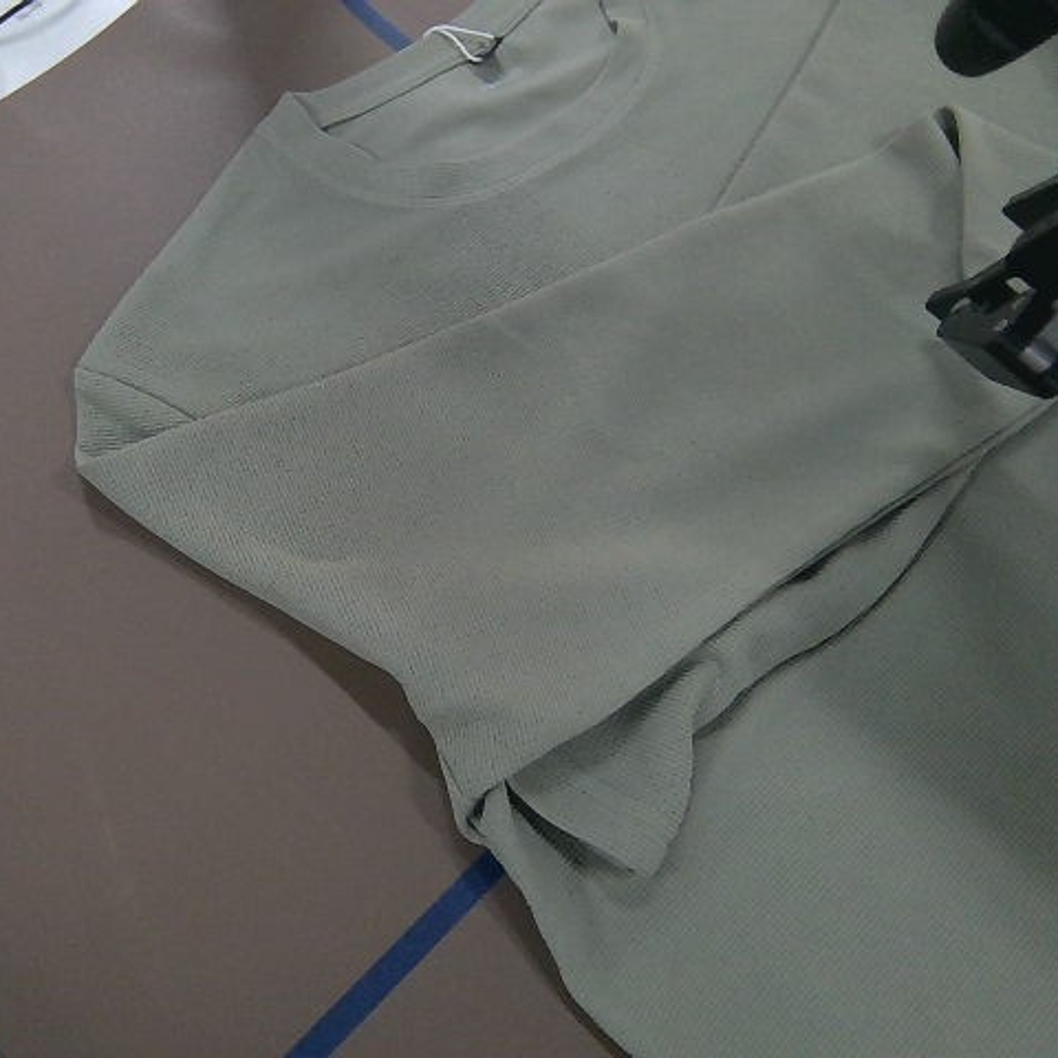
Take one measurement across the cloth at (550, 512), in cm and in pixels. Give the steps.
Real size ≈ 32.8 cm
Endpoints: (90, 480), (932, 539)
Size in pixels = √((932 − 90)² + (539 − 480)²) = 844 px
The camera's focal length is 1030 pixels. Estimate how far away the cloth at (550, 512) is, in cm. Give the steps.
Depth = focal length × real size / size in pixels = 1030 × 32.8 / 844 = 40.0 cm
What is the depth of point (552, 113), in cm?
47.6
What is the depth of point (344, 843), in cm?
35.3
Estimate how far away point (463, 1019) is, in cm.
33.2
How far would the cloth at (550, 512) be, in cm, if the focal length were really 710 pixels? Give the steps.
Depth = focal length × real size / size in pixels = 710 × 32.8 / 844 = 27.6 cm
